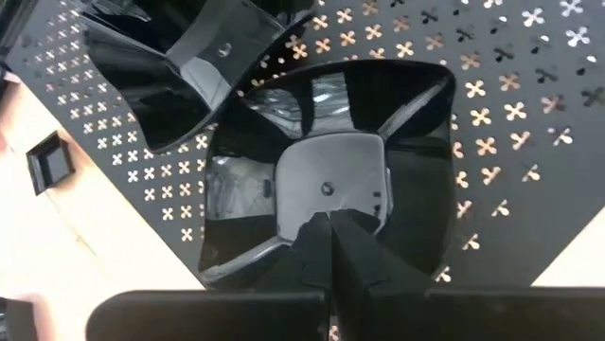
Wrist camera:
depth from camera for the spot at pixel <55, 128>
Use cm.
approx. 39.1 cm
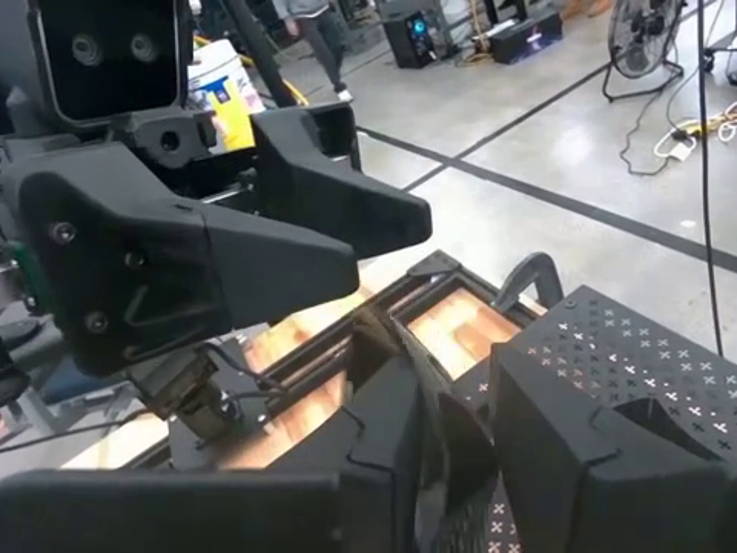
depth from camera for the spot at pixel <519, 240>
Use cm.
approx. 211.3 cm
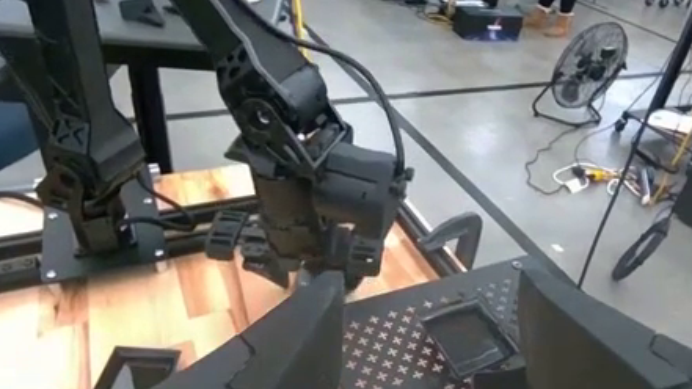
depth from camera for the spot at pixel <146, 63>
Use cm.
approx. 84.6 cm
